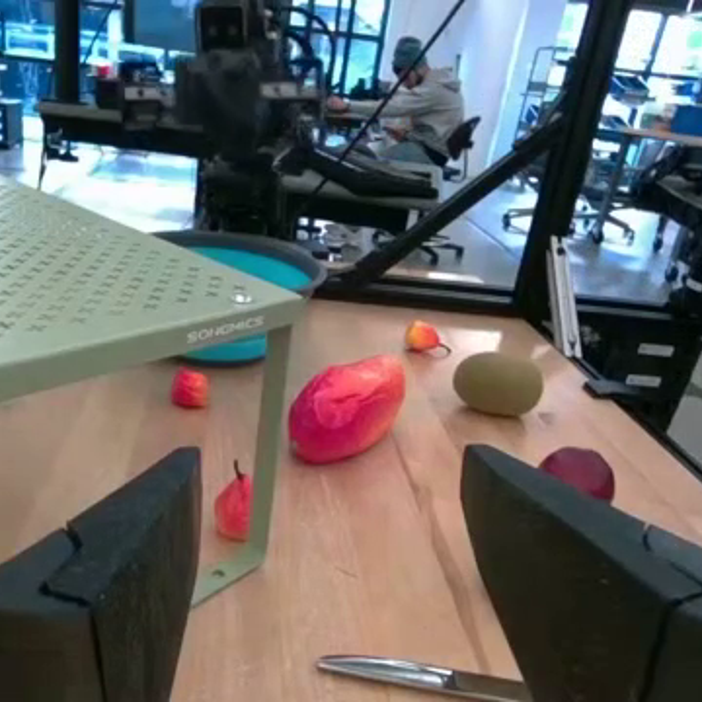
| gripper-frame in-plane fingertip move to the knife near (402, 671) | 4.9 cm to the right, 17.4 cm down |
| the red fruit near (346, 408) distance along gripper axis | 29.0 cm |
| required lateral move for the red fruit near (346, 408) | right |
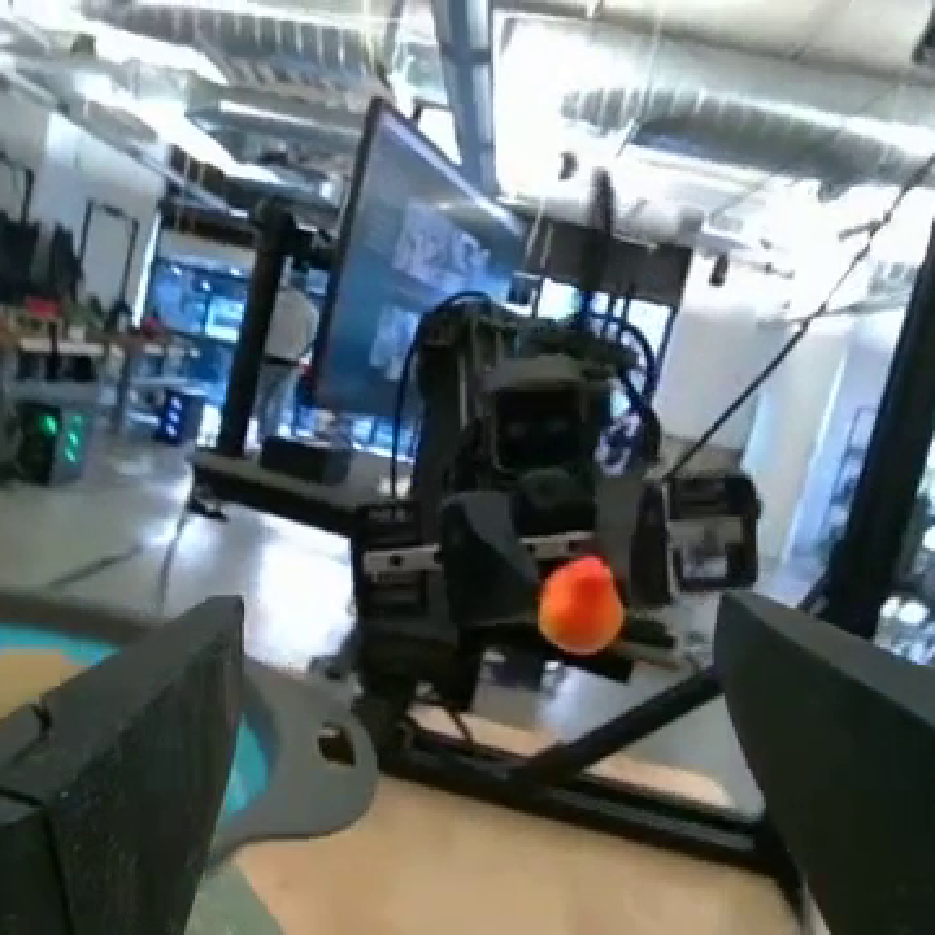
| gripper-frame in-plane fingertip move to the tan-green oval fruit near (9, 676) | 11.6 cm to the left, 7.3 cm down |
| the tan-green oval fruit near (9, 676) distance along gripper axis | 9.7 cm |
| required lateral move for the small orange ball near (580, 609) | right |
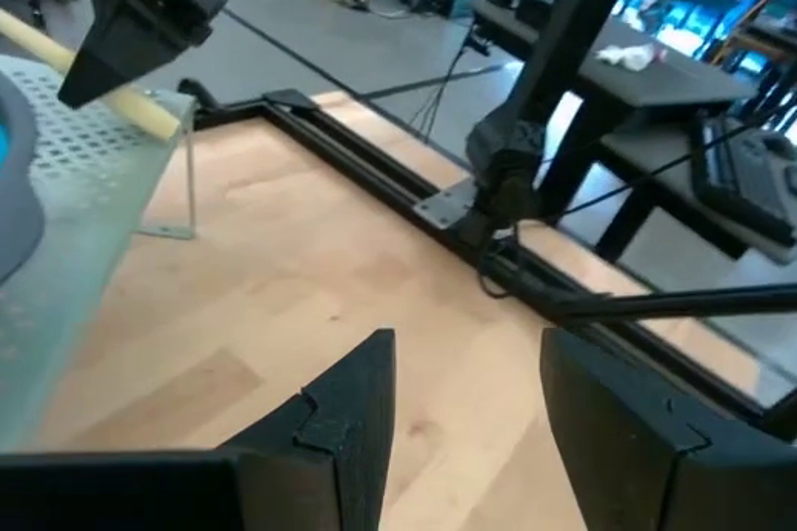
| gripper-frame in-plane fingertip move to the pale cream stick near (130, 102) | 21.4 cm to the left, 4.0 cm up |
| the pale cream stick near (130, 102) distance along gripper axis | 26.6 cm |
